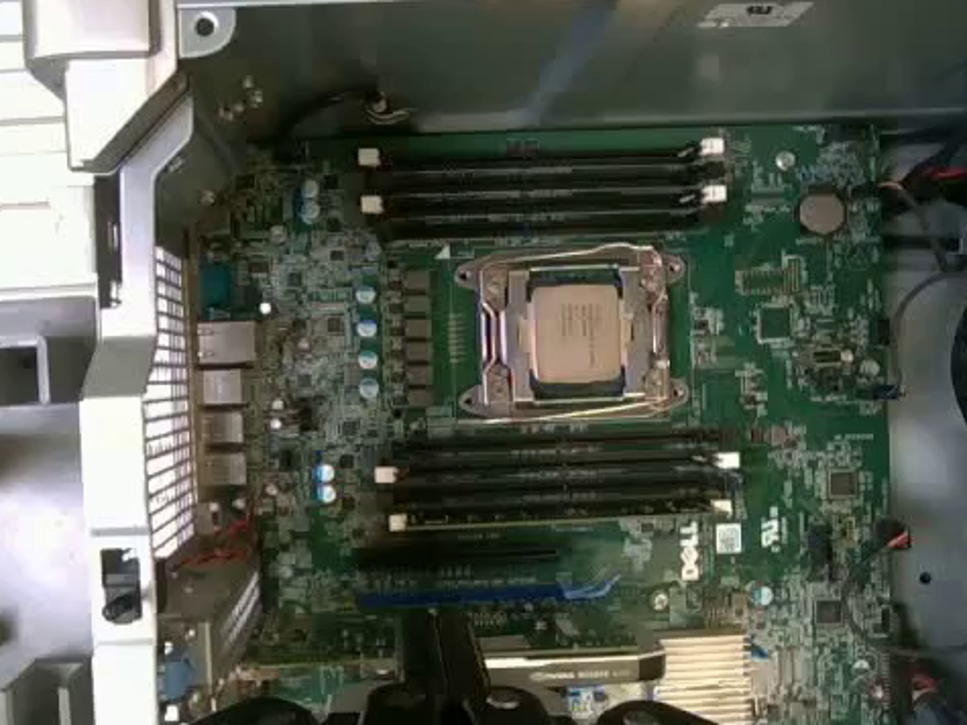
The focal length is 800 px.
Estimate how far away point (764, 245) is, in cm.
35.5
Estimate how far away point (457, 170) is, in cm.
35.4
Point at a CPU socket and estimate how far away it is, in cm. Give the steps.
Pixel: (573, 318)
Edge pixels: (482, 334), (667, 331)
Apparent size = sqrt((667 - 482)^2 + (334 - 331)^2) = 185 px
Real size: about 8.2 cm
Depth = focal length * real size / apparent size = 800 * 8.2 / 185 = 35.5 cm
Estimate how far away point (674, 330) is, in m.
0.357
